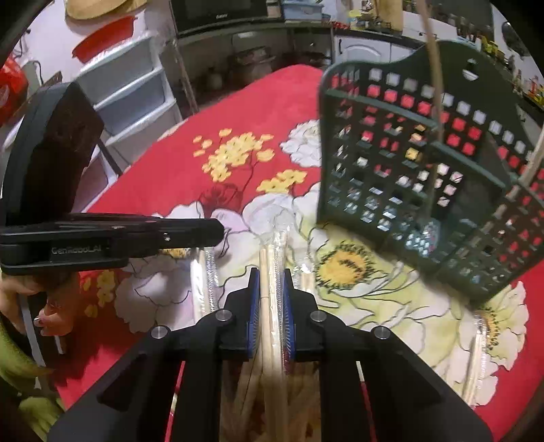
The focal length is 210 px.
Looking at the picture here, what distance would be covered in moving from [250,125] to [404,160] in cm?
25.6

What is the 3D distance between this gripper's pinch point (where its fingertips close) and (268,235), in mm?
50

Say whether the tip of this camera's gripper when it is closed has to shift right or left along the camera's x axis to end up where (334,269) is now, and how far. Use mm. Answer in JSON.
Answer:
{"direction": "right", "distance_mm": 45}

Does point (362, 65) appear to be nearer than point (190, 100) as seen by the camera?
Yes

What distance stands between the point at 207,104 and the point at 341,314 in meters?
1.005

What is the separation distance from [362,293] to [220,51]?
1421 millimetres

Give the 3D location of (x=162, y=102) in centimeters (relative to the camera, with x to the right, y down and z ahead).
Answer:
(-44.7, -50.4, 67.4)

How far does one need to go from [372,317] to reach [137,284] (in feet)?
0.634

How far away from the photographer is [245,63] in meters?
0.803

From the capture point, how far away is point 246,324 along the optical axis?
0.075 m

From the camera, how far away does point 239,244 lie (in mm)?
171

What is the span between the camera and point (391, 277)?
13.1cm

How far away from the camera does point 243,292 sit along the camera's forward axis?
9.6 centimetres

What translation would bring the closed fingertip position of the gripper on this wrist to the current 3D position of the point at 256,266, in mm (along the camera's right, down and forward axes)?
(-11, -4, 27)

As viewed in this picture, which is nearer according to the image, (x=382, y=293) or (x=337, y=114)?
(x=337, y=114)

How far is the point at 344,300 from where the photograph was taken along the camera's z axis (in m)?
0.130

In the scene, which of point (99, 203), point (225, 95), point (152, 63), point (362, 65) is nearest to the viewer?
point (362, 65)

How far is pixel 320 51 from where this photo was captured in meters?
1.156

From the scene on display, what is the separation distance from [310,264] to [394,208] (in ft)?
0.238

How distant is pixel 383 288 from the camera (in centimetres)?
12.8

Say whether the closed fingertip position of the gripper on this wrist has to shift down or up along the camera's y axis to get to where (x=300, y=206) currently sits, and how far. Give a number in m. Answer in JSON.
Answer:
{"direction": "up", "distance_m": 0.052}

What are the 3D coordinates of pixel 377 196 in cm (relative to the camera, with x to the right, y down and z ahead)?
(7.0, -1.8, 12.3)

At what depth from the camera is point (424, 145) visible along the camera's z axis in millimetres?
77

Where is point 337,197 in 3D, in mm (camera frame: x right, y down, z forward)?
(50, -19, 147)

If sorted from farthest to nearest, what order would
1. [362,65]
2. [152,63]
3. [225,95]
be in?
1. [225,95]
2. [152,63]
3. [362,65]

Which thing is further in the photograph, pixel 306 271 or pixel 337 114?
pixel 306 271

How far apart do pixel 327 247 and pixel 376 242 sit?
0.040 meters
